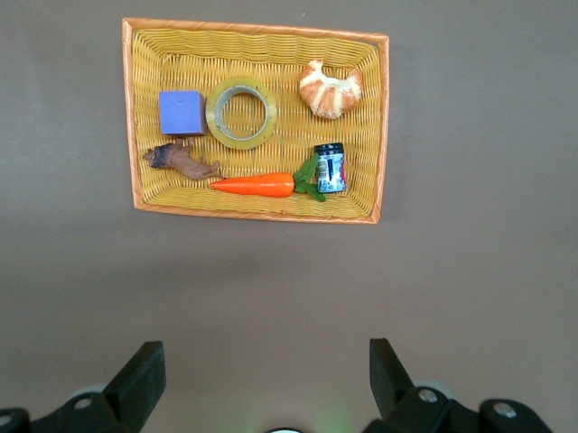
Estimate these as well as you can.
(1) Suppose the photo fades out column by column, beginning on the right. Is the basket at pixel (167, 54) gone before the middle of the picture?
Solution: no
(2) A horizontal scan of the image sees the purple cube at pixel (181, 107) before the carrot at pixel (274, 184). At which edge, left or right, does the scan finish?
Solution: right
(3) In which direction, leftward or rightward from the camera, would a sideways sweep of the purple cube at pixel (181, 107) bring it into contact with the carrot?
Solution: rightward
(4) Trimming one side off the image so that the basket at pixel (167, 54) stays in, which side goes, the right or left?
Solution: right
